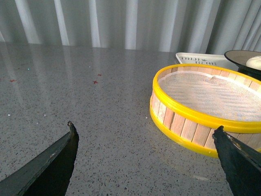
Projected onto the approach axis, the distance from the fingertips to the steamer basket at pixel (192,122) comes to 106mm.
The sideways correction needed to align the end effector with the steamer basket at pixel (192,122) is 78mm to the right.
